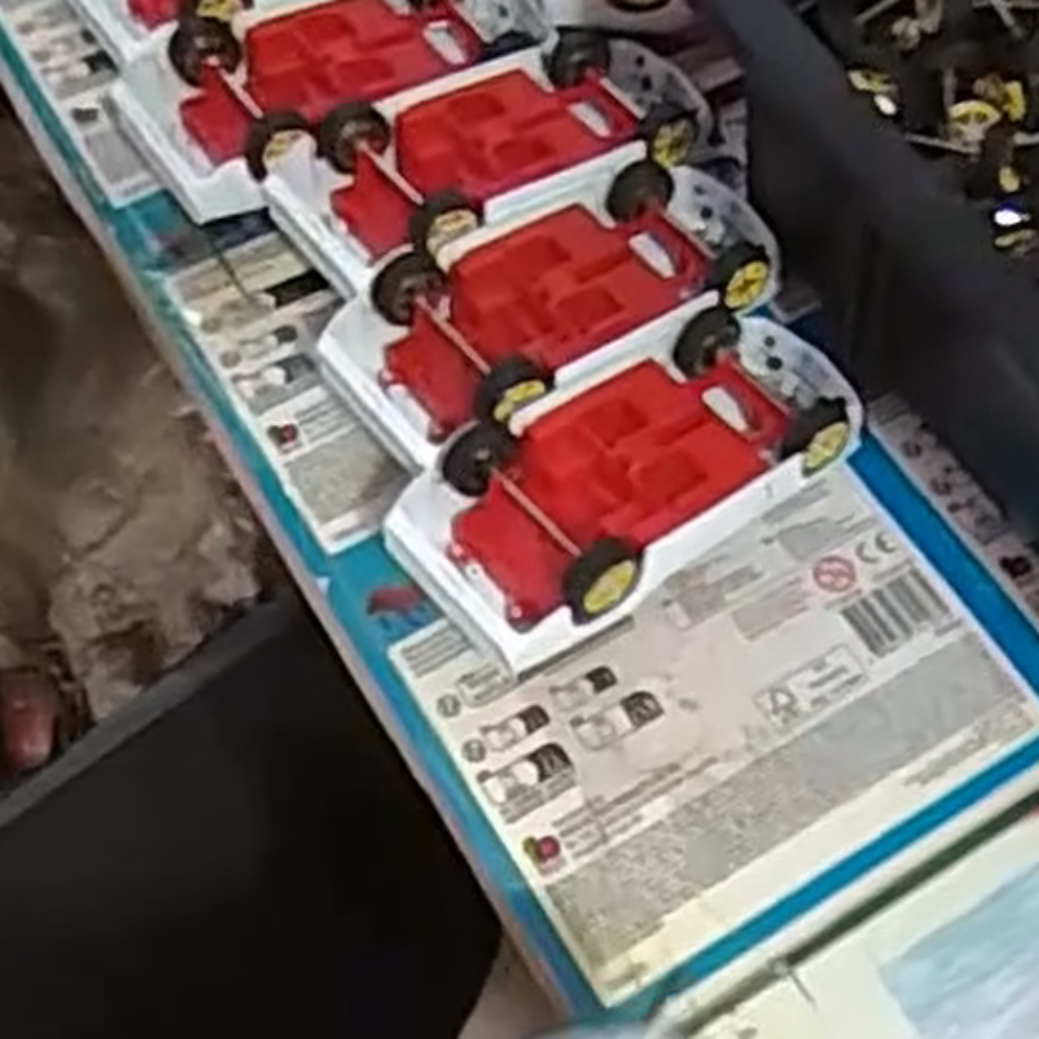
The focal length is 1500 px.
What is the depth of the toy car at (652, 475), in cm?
38.7
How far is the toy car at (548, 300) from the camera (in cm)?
41.4
